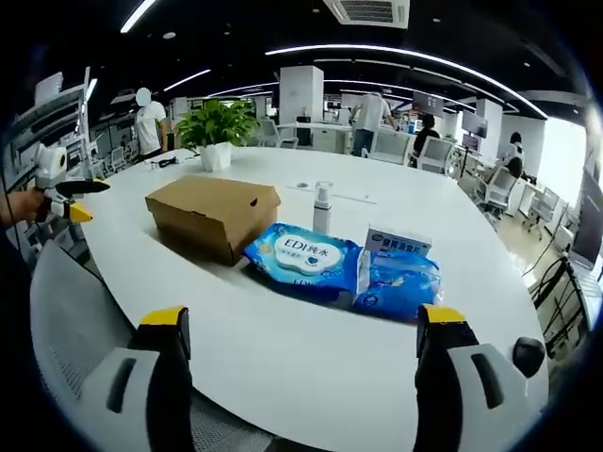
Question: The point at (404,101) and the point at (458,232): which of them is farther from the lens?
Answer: The point at (404,101)

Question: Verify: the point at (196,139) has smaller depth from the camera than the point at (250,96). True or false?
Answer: True

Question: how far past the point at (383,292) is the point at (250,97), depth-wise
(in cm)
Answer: 546.3 cm

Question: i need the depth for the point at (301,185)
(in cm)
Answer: 66.6 cm

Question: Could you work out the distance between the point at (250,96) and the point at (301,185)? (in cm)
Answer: 680.7 cm

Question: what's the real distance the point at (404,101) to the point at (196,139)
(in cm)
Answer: 710.0 cm

